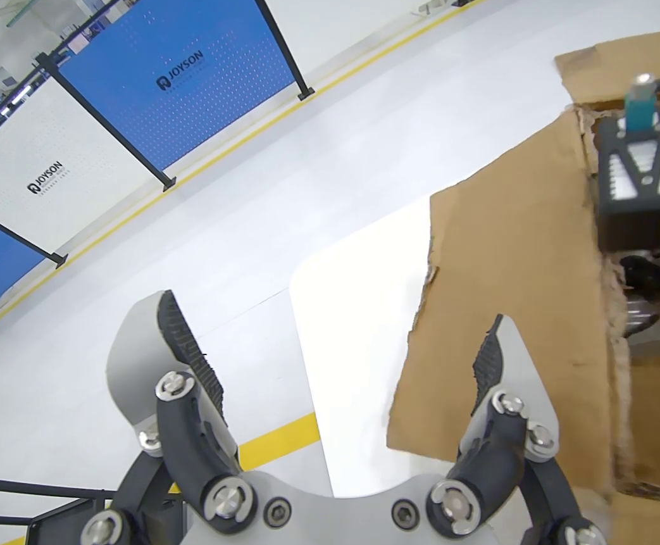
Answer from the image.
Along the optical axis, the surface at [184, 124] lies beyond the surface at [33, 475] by one hundred eighteen centimetres.
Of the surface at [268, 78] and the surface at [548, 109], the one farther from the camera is the surface at [268, 78].
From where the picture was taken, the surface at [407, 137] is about one hundred seventy centimetres away.
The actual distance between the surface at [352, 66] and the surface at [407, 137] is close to one hundred twenty-seven centimetres.
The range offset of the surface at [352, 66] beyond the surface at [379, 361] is two hundred twenty-three centimetres.
